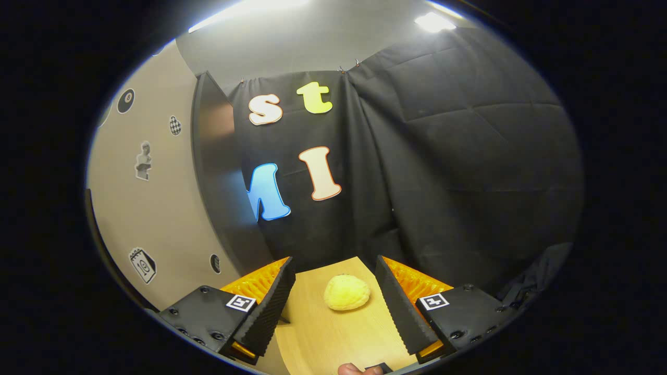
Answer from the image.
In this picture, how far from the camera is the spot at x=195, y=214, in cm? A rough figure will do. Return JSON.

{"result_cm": 22}

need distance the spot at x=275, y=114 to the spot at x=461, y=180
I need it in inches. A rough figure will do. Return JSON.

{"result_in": 39}

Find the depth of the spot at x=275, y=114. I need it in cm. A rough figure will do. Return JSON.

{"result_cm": 78}

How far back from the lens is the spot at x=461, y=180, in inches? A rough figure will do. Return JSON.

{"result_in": 21}

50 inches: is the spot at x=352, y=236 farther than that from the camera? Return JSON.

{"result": false}

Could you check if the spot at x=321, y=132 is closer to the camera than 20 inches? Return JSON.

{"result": false}

